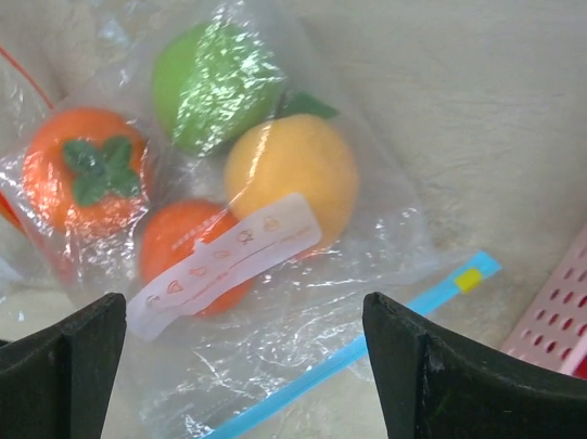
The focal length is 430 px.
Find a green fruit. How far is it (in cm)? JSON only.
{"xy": [216, 78], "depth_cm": 24.6}
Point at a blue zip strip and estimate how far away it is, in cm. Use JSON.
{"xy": [438, 295], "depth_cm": 26.0}
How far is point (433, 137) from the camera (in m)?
0.287
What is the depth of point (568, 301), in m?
0.239
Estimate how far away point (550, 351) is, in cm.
23.4
